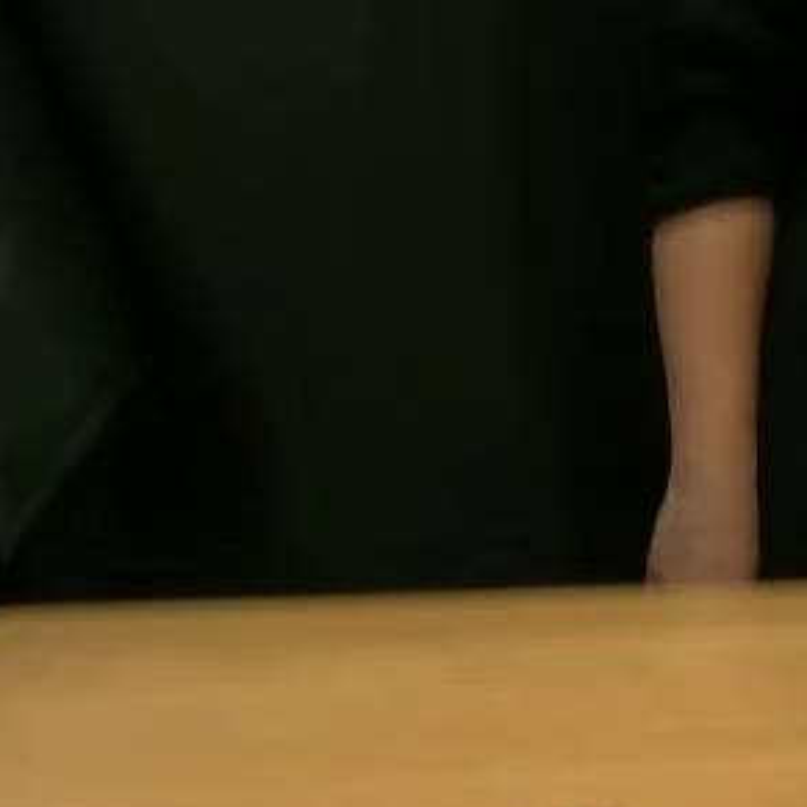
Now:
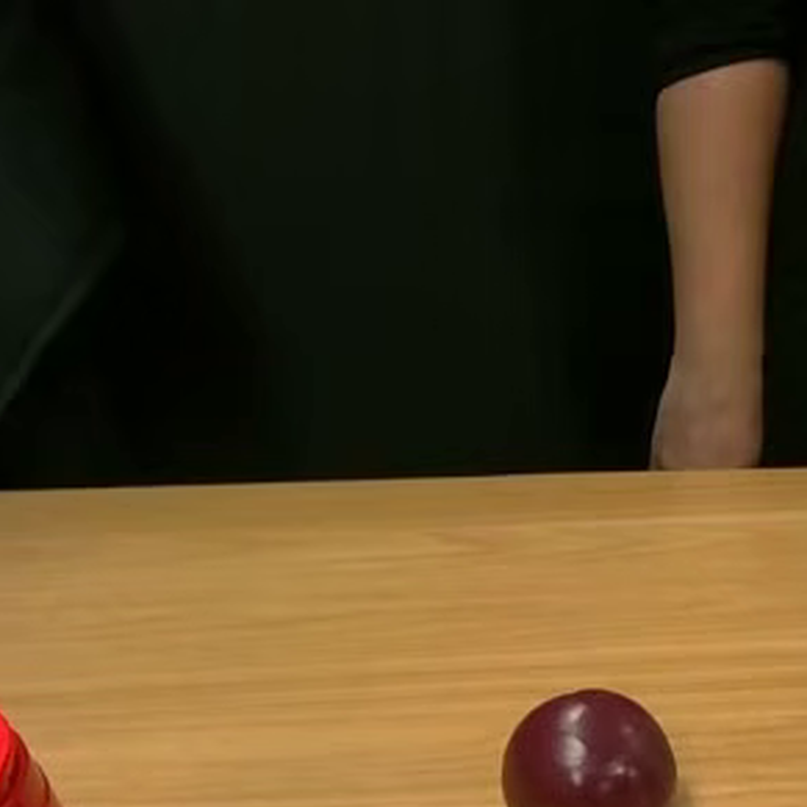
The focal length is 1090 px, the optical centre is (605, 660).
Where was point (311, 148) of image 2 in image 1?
[324, 285]
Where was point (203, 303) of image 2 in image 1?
[217, 429]
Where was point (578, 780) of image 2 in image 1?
out of view
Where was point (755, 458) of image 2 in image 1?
[752, 571]
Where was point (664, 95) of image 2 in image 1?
[657, 234]
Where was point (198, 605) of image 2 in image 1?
[207, 726]
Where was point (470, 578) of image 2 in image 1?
[472, 698]
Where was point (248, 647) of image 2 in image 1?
[255, 769]
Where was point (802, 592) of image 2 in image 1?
[796, 711]
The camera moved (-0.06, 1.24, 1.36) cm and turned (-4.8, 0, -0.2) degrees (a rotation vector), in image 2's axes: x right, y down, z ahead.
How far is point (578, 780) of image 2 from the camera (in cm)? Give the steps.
Same point in image 1: out of view, so can't triangulate
Estimated depth ≈ 31.4 cm
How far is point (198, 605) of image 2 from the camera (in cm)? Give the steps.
Same point in image 1: (207, 726)
Lens distortion: small
Without the rotation = (207, 726) rotated by (4.8, 0, 0.2) degrees = (208, 633)
Shift in y = 633 - 605 = 28 px
Pixels from centre = 633 - 660 = -27 px
Depth = (focal length * move down - pixels from centre * move ahead) / shift = (1090 * 1.24 - (-27) * 1.36) / 28 = (1351.6 - (-36.72)) / 28 = 1388.32 / 28 = 49.6 cm
